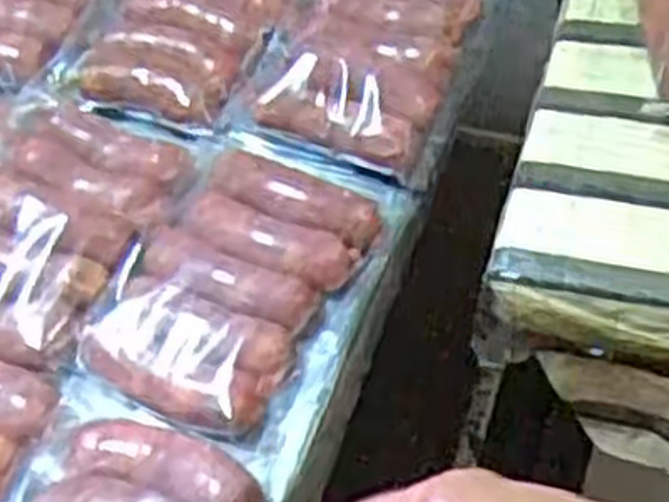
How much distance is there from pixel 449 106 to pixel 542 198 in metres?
0.12

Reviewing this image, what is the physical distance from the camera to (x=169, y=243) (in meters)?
0.53

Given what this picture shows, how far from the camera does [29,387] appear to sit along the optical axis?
48.9 cm

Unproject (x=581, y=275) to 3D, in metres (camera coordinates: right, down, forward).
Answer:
(0.094, 0.009, 0.436)

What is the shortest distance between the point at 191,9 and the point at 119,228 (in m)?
0.14

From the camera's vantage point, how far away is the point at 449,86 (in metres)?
0.57

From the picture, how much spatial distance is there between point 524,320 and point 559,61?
0.12 m

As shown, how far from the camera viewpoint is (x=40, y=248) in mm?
522

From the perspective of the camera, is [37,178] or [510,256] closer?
[510,256]

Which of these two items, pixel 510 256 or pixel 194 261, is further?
pixel 194 261

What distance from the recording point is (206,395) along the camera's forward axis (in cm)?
47.9

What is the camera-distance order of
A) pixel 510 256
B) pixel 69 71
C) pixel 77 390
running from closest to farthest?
pixel 510 256 < pixel 77 390 < pixel 69 71

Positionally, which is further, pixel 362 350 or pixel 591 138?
pixel 362 350

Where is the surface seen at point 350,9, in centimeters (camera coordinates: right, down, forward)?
(0.8, -12.5, 58.7)

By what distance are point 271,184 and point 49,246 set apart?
0.10m

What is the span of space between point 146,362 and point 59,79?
18.9 centimetres

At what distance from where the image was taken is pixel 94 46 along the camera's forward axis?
615 mm

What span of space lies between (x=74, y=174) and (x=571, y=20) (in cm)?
24.3

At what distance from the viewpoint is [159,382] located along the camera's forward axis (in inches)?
19.13

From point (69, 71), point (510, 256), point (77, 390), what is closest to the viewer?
point (510, 256)

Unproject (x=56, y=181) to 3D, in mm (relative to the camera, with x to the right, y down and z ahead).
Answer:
(-130, -33, 542)

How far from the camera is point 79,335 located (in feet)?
1.66

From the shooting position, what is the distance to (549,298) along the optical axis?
0.44 metres
